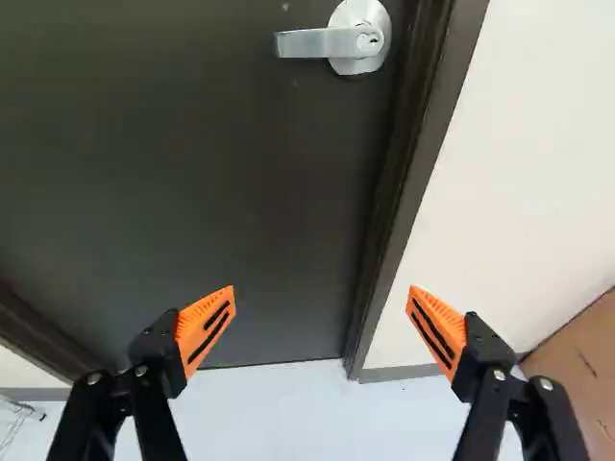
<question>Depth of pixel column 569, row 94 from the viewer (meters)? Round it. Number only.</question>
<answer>0.30</answer>
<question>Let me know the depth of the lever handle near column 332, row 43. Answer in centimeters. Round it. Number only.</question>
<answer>24</answer>
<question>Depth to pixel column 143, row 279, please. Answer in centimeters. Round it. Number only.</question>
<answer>55</answer>
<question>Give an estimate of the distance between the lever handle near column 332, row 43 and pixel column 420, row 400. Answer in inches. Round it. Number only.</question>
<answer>42</answer>
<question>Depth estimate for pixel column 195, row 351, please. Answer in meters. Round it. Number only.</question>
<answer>0.13</answer>
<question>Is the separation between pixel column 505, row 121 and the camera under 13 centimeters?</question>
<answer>no</answer>
